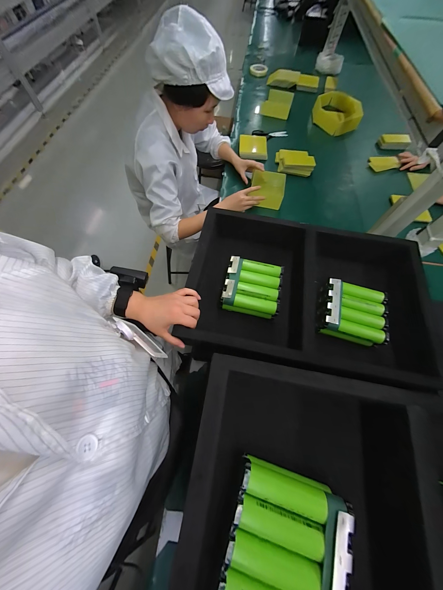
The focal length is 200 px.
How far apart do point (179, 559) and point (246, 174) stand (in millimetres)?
1179

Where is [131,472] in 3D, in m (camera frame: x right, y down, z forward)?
(-0.096, 0.190, 0.218)

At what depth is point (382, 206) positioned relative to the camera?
96.4 cm

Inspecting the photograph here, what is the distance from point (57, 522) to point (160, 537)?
1.551 feet

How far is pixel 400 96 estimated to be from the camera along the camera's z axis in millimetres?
566

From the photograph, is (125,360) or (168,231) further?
(168,231)

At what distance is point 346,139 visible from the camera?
3.748 feet

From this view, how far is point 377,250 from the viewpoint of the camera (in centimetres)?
54.5

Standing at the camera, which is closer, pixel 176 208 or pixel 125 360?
pixel 125 360

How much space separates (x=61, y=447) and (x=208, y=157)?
64.59 inches

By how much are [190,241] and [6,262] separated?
88.9 cm

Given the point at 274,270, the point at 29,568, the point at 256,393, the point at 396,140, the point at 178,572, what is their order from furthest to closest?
the point at 396,140 → the point at 274,270 → the point at 256,393 → the point at 178,572 → the point at 29,568

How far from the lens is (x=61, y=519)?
6.48 inches

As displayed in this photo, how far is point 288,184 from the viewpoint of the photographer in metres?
0.996

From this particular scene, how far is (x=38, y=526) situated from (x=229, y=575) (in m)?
0.218

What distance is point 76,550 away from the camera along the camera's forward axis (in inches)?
6.64

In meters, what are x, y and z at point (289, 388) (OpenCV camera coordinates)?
(0.130, 0.180, 0.392)

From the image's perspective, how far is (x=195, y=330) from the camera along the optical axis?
0.422m

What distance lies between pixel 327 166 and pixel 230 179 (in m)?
0.516

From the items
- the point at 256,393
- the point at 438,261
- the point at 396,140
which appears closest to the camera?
the point at 256,393

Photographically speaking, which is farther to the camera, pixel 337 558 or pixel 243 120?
pixel 243 120

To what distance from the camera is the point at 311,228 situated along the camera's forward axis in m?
0.542

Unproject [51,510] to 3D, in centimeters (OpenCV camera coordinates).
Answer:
(-13.5, 17.1, 16.2)
